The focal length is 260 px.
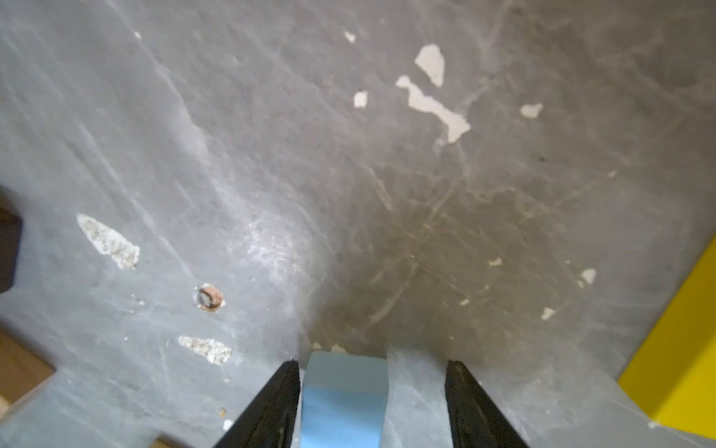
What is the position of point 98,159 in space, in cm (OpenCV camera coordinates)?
(-7.9, -1.8, 8.5)

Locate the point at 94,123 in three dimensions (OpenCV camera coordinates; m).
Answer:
(-0.078, -0.028, 0.082)

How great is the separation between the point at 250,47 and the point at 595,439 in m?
0.180

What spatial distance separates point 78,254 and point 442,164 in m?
0.125

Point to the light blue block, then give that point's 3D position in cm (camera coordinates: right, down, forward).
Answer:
[344, 399], at (-0.4, 5.3, 8.6)

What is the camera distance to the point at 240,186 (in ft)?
0.277

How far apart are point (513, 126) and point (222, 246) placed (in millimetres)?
97

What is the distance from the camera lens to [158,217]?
0.089 meters

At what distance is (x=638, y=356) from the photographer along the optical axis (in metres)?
0.091

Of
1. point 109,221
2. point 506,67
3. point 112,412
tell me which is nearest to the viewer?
point 506,67

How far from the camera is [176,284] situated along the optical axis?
0.315 feet

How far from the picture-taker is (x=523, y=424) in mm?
104

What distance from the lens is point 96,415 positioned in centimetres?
11.7

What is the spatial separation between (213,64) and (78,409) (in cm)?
14.4

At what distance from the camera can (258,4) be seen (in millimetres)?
71

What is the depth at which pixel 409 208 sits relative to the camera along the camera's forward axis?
8.3 cm

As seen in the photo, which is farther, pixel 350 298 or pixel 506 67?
pixel 350 298
